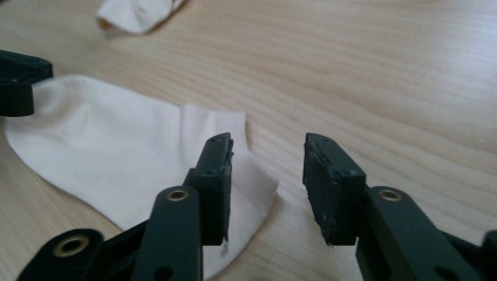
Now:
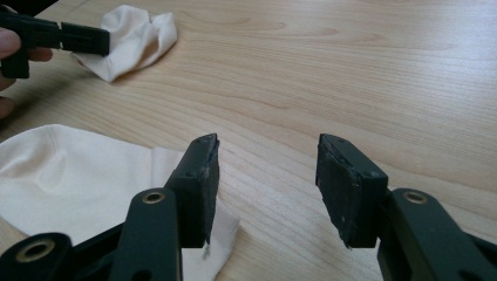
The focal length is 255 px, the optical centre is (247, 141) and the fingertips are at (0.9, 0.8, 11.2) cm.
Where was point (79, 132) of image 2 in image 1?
[103, 86]
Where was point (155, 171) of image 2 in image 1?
[184, 129]
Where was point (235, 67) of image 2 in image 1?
[270, 27]
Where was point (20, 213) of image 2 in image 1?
[46, 163]
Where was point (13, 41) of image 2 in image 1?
out of view
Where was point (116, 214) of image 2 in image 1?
[143, 171]
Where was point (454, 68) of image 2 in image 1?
out of view
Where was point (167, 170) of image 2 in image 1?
[196, 129]
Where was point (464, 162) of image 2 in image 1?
out of view
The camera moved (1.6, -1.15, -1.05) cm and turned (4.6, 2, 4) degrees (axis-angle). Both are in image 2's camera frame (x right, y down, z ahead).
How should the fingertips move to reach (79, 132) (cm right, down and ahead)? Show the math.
Match in image 1: (103, 86)
Lens distortion: small, but the parallax is too slight for a reliable depth
Depth by eye ≈ 19.3 cm
Right of the camera ≈ -12.9 cm
Down from the camera ≈ -0.6 cm
Offset = (right, down, depth) − fingertips = (-12.9, -0.6, 19.3) − (0.9, 0.8, 11.2) = (-13.8, -1.4, 8.1) cm
Would the fingertips close on that exact spot? no
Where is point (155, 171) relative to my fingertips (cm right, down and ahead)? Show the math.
Match in image 1: (184, 129)
Lens distortion: small
With the camera's turn undone = (184, 129) rotated by (-4.6, -2, -4) degrees = (174, 154)
Parallax in x = 174 − 155 = 19 px
Pixels from centre = 174 − 247 = -73 px
Depth = (focal length × move right − pixels from centre × move ahead) ÷ parallax = (255 × 1.6 − (-73) × (-1.05)) ÷ 19 = (408 − 76.65) ÷ 19 = 331.35 ÷ 19 = 17.4 cm
Right of the camera = (x − centre x) × depth ÷ focal length = (155 − 247) × 17.4 ÷ 255 = -6.3 cm
Down from the camera = (y − centre y) × depth ÷ focal length = (171 − 141) × 17.4 ÷ 255 = 2.0 cm
Offset = (right, down, depth) − fingertips = (-6.3, 2.0, 17.4) − (0.9, 0.8, 11.2) = (-7.2, 1.2, 6.2) cm
Would the fingertips close on that exact spot? no
